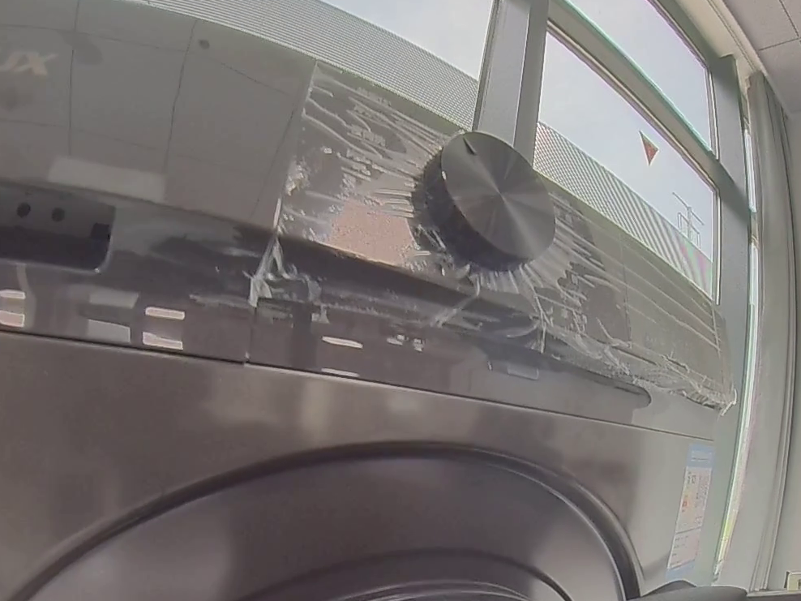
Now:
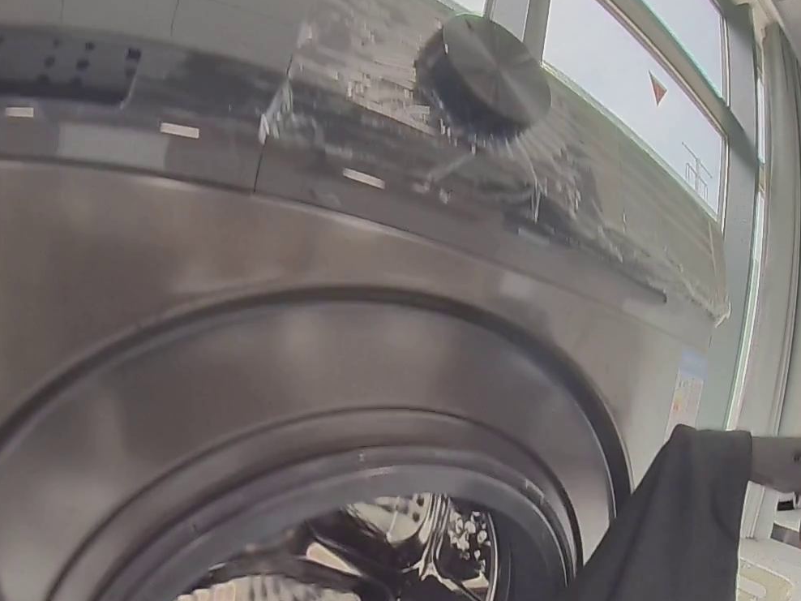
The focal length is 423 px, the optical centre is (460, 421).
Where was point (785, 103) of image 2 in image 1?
[772, 151]
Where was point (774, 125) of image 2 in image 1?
[763, 173]
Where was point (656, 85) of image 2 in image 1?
[647, 144]
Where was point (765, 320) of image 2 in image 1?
[766, 369]
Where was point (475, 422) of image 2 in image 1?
[483, 555]
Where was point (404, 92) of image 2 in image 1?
[403, 233]
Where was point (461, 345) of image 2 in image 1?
[466, 485]
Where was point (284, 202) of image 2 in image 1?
[280, 370]
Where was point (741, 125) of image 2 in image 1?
[731, 176]
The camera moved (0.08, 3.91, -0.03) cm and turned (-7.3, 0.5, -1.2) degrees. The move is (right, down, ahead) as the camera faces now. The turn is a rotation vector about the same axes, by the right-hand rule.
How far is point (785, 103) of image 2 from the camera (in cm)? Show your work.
Match in image 1: (772, 151)
Lens distortion: too large to triangulate
Depth by eye ≈ 149.2 cm
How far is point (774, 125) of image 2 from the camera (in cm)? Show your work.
Match in image 1: (763, 173)
Lens distortion: too large to triangulate
Depth by eye ≈ 151.2 cm
